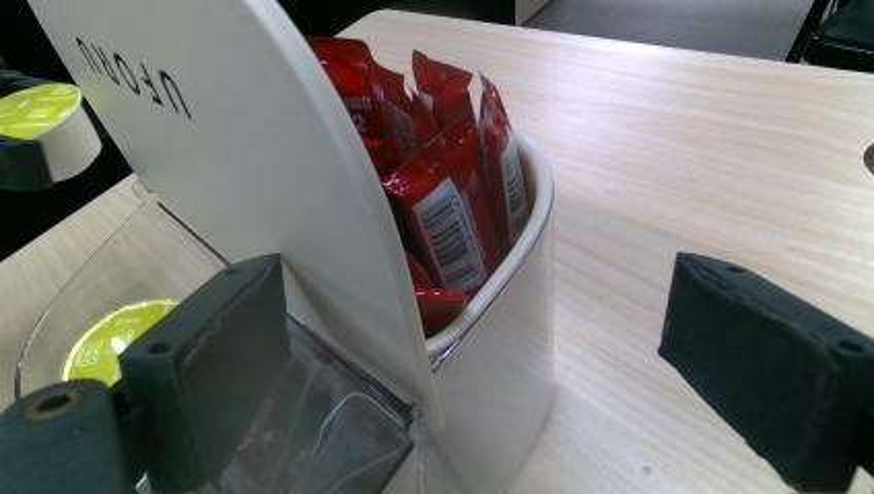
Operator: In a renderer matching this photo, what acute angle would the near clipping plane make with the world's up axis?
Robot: 48°.
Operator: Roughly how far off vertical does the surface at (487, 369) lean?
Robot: 2°.
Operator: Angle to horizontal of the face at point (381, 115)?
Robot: 72°.
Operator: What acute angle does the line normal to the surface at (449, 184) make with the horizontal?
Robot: 24°.
